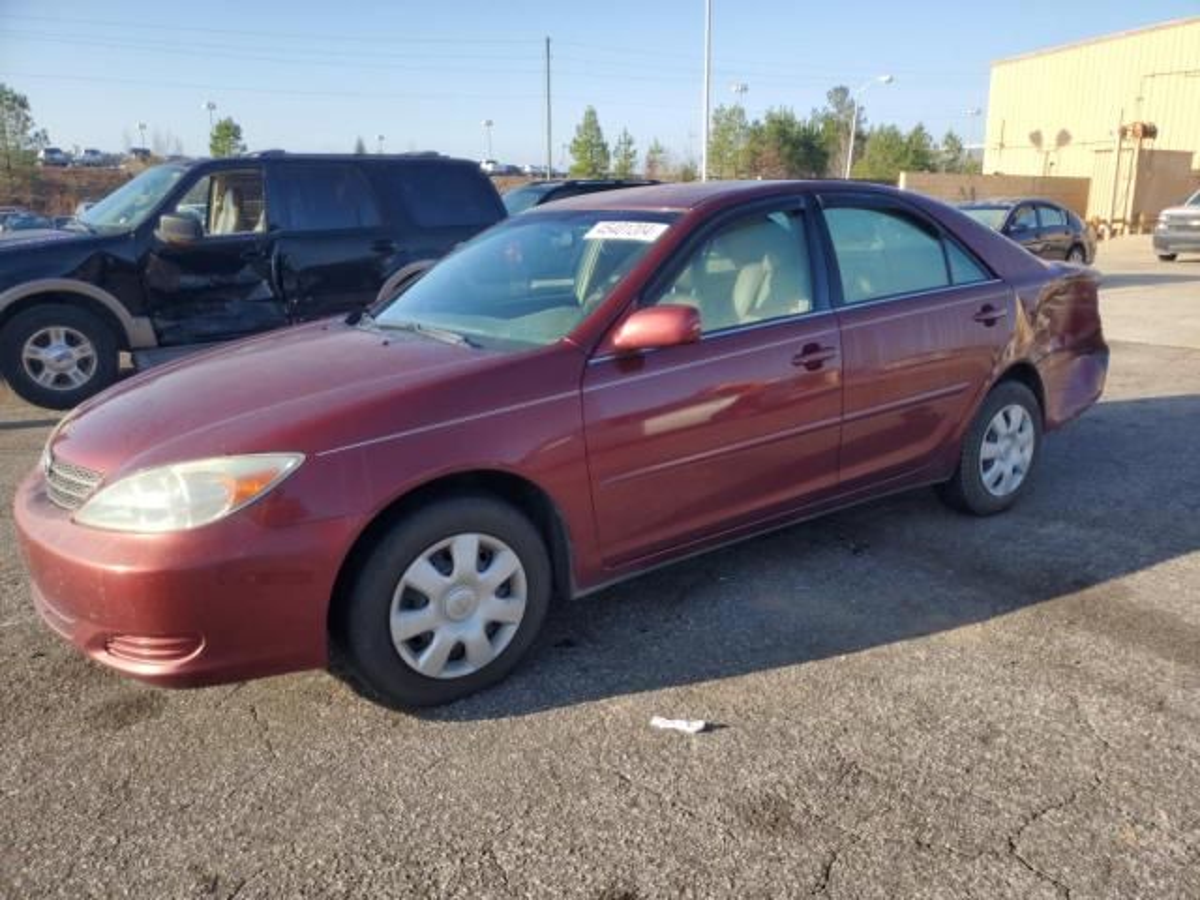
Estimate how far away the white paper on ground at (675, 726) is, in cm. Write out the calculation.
Edge pixels: (649, 723), (708, 728)
True size ≈ 18.3 cm
Size in the image = √((708 − 649)² + (728 − 723)²) = 59 px
Focal length ≈ 930 px
Distance from the camera = focal length × true size ÷ size in the image = 930 × 18.3 ÷ 59 = 288.5 cm
